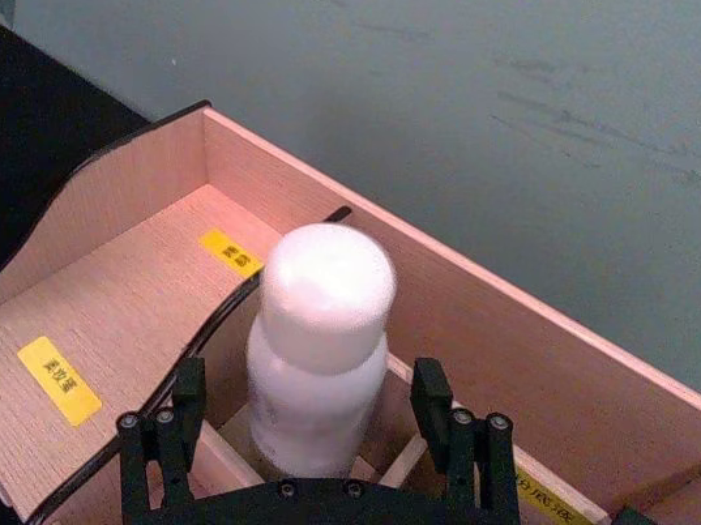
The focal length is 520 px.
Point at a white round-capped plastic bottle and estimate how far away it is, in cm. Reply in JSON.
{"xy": [316, 341], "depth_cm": 13.0}
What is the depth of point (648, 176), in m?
0.237
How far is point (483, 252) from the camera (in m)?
0.328
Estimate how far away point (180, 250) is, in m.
0.283
